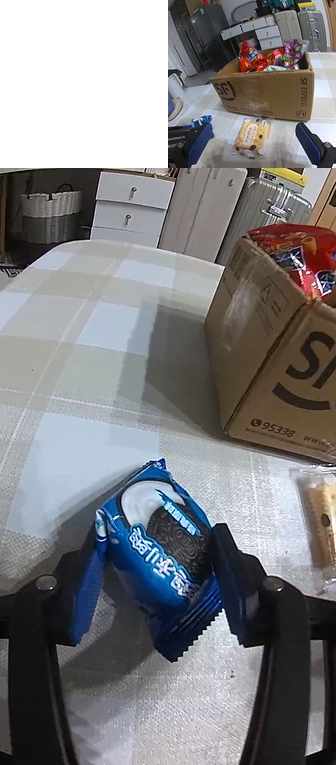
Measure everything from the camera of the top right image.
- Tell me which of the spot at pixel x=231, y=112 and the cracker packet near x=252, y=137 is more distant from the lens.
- That would be the spot at pixel x=231, y=112.
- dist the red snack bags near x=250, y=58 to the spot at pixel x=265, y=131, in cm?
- Estimated: 18.9 cm.
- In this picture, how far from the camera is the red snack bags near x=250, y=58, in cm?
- That's 27.4 cm.
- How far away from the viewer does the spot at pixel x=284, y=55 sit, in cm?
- Estimated at 24.4 cm.
